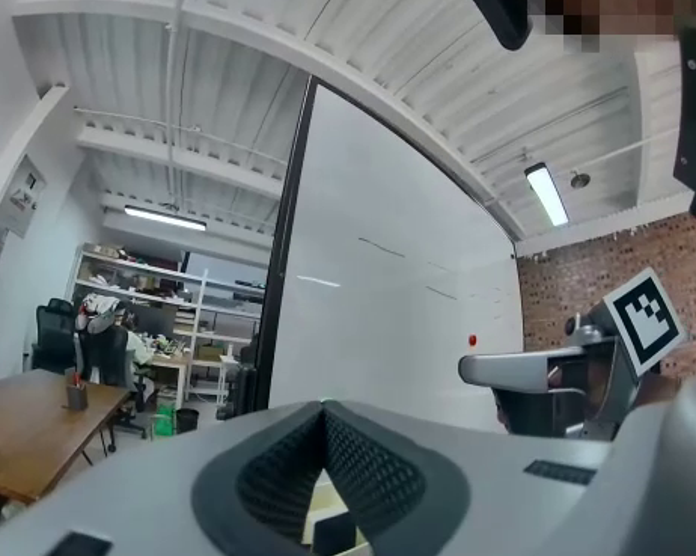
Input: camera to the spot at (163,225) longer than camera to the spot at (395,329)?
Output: Yes
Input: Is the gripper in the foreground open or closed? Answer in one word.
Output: Closed
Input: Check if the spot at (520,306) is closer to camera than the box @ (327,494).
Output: No
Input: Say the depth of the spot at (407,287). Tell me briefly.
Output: Maybe 47.4cm.
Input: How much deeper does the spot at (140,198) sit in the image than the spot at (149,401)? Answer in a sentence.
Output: The spot at (140,198) is 92.3cm farther back.
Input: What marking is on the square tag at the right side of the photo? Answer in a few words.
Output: A black and white blocky pattern
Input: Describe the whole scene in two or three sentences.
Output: This is a wide-angle view of a workspace with a white corrugated ceiling, a large whiteboard and a brick wall. On the left are a wooden table, dark office chairs and white shelves full of assorted items. Dark gripper fingers fill the bottom of the view, and another device with a black and white square marker is on the right.
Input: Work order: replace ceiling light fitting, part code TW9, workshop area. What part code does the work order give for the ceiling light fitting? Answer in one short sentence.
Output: The part code is TW9.
